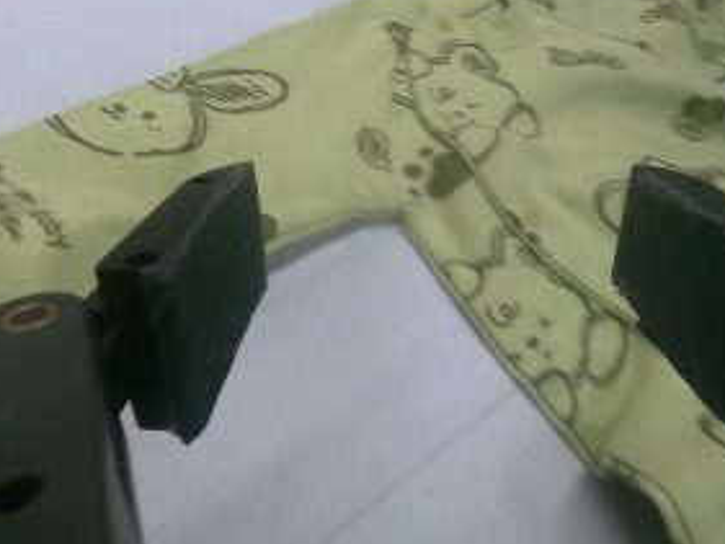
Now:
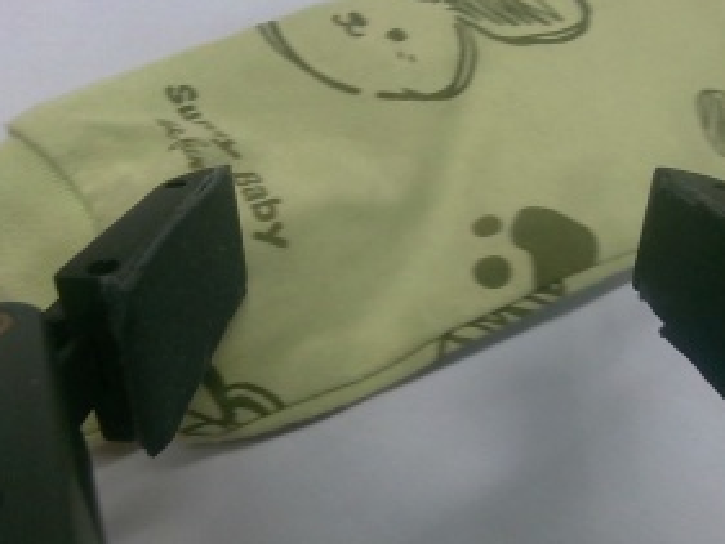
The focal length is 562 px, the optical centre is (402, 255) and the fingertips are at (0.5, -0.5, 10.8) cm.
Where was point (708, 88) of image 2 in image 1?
[365, 127]
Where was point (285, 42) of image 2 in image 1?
[66, 127]
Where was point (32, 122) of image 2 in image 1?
out of view
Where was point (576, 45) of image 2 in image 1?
[277, 109]
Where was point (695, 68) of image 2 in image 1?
[357, 115]
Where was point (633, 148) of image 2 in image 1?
[311, 168]
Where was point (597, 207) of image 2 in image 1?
[282, 205]
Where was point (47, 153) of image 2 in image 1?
out of view
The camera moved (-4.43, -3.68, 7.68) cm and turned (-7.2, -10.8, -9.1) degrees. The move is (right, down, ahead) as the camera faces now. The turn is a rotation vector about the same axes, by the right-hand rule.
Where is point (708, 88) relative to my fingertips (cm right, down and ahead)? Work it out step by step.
Same point in image 1: (365, 127)
Lens distortion: small
Corrected for the turn = (365, 127) rotated by (7.2, 10.8, 9.1) degrees = (499, 53)
Parallax in x = 499 - 708 = -209 px
Pixels from centre = 499 - 402 = 97 px
Depth = (focal length * move right - pixels from centre * move ahead) / parallax = (562 * (-4.43) - 97 * 7.68) / (-209) = (-2489.66 - 744.96) / (-209) = -3234.62 / (-209) = 15.5 cm
Right of the camera = (x - centre x) * depth / focal length = (708 - 402) * 15.5 / 562 = 8.4 cm
Down from the camera = (y - centre y) * depth / focal length = (88 - 255) * 15.5 / 562 = -4.6 cm
Offset = (right, down, depth) - fingertips = (8.4, -4.6, 15.5) - (0.5, -0.5, 10.8) = (7.9, -4.1, 4.7) cm
Would the fingertips close on that exact spot? no
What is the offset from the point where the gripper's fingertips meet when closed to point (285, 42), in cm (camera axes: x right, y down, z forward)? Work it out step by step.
Same point in image 1: (66, 127)
Lens distortion: small
Corrected for the turn = (66, 127) rotated by (7.2, 10.8, 9.1) degrees = (214, 23)
Parallax in x = 214 - 285 = -71 px
Pixels from centre = 214 - 402 = -188 px
Depth = (focal length * move right - pixels from centre * move ahead) / parallax = (562 * (-4.43) - (-188) * 7.68) / (-71) = (-2489.66 - (-1443.84)) / (-71) = -1045.82 / (-71) = 14.7 cm
Right of the camera = (x - centre x) * depth / focal length = (285 - 402) * 14.7 / 562 = -3.1 cm
Down from the camera = (y - centre y) * depth / focal length = (42 - 255) * 14.7 / 562 = -5.6 cm
Offset = (right, down, depth) - fingertips = (-3.1, -5.6, 14.7) - (0.5, -0.5, 10.8) = (-3.6, -5.1, 3.9) cm
Would the fingertips close on that exact spot? no
